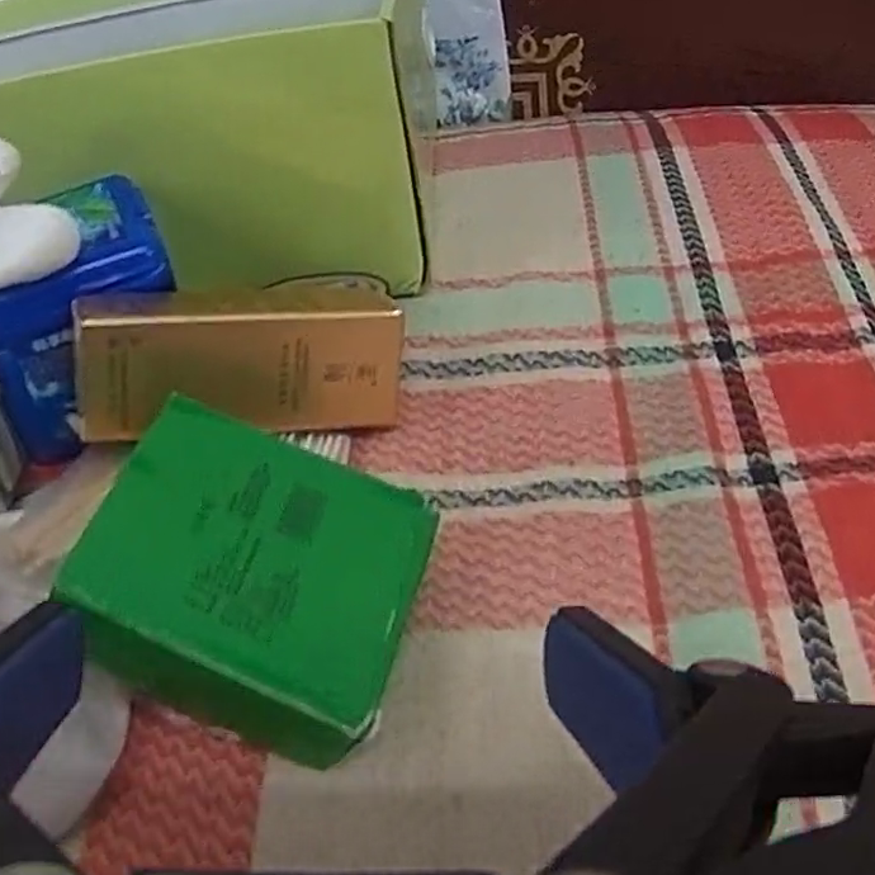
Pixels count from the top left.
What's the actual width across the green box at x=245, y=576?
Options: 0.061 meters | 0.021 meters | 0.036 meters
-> 0.061 meters
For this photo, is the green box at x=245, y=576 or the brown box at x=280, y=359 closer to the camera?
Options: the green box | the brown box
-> the green box
